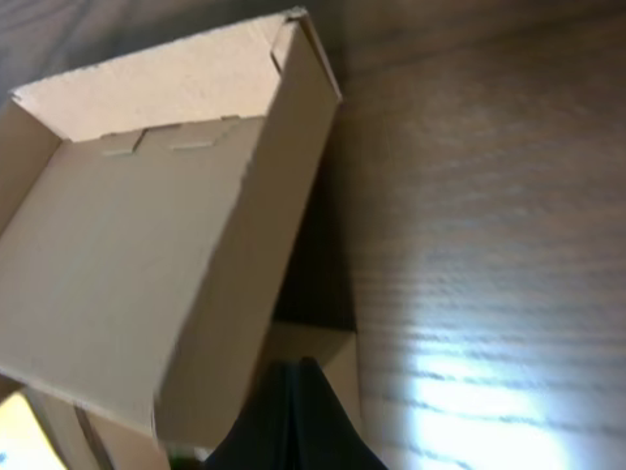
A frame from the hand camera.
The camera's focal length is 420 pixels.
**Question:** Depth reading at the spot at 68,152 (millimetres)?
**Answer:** about 243 millimeters

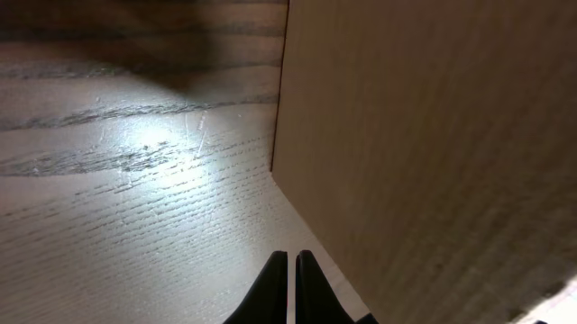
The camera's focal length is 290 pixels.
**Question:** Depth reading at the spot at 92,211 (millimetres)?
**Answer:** about 108 millimeters

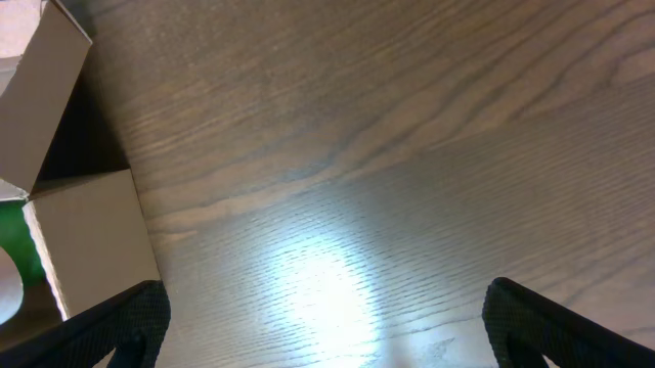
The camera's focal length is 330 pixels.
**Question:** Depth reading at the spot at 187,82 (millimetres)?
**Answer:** about 275 millimeters

